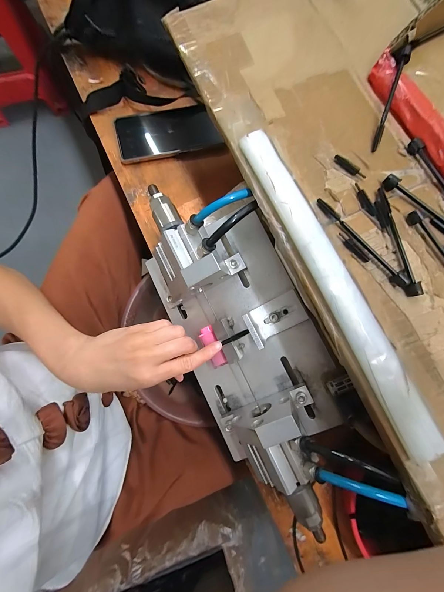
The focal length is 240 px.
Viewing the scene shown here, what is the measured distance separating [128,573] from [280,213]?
74.7cm

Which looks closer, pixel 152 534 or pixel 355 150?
pixel 355 150

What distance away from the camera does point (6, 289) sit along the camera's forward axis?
0.965 feet

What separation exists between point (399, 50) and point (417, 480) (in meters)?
0.376

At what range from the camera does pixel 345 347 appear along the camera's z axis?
196 mm

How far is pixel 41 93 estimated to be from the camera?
45.04 inches

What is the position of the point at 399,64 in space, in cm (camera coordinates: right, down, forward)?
(16.9, -22.1, 23.2)

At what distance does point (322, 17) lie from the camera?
0.844 ft

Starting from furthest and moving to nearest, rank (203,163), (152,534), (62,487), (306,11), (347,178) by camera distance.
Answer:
(152,534) → (203,163) → (62,487) → (306,11) → (347,178)

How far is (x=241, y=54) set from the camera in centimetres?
24.7

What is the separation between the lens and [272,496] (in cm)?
30.1

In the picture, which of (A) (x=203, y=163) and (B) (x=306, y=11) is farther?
(A) (x=203, y=163)

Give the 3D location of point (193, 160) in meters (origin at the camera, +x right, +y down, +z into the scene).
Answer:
(-0.045, -0.211, 0.379)

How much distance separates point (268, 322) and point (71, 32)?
1.744ft

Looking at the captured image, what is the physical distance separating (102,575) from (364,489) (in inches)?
25.39

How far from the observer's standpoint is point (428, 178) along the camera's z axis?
22.8 centimetres

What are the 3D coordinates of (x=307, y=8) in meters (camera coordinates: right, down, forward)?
(0.090, -0.303, 0.257)

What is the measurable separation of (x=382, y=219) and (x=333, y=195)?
0.156ft

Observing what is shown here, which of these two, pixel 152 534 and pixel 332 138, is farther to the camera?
pixel 152 534

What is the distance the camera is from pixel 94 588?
0.500 m

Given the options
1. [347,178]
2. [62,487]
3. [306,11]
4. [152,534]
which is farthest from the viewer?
[152,534]

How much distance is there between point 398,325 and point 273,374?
140mm

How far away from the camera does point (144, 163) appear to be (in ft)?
1.223
